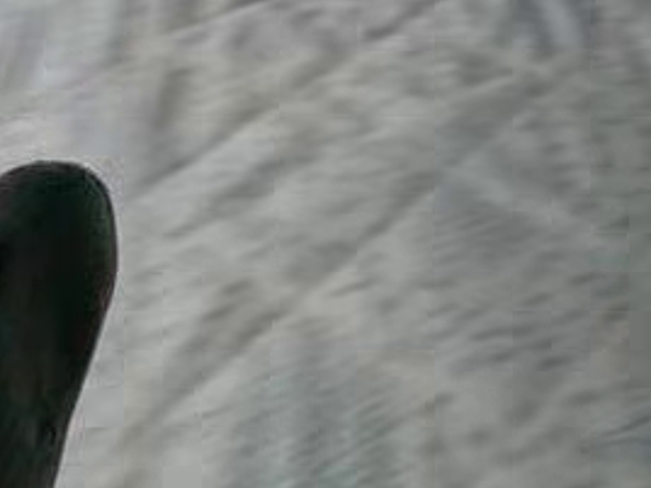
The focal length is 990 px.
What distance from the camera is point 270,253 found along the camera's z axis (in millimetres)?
394

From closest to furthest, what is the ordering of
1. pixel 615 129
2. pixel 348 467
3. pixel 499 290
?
pixel 348 467 → pixel 499 290 → pixel 615 129

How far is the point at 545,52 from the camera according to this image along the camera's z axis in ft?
1.606

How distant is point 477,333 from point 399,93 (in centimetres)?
15.6

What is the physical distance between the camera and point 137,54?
0.512m

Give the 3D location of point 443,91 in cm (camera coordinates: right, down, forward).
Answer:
(5.7, -7.4, 46.9)

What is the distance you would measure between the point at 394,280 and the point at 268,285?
0.048 m

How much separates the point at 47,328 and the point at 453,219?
32.5 centimetres

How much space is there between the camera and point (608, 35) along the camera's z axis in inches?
19.60

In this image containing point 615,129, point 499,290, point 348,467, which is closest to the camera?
point 348,467

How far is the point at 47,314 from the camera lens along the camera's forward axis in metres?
0.085

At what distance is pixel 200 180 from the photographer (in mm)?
431

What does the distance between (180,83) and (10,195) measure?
0.412 m

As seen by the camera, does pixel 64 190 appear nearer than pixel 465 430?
Yes

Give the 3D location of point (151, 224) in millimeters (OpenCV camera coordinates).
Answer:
(-72, -8, 411)

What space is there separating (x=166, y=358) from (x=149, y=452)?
40 millimetres

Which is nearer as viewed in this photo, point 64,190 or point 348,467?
point 64,190

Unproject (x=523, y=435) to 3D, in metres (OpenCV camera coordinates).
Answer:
(0.065, 0.062, 0.323)

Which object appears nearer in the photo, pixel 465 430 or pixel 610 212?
pixel 465 430

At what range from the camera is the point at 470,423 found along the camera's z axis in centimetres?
32.8

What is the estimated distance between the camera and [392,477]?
31.6 cm

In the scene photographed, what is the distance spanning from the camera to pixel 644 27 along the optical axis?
50.2 cm

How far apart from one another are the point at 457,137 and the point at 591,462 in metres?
0.175
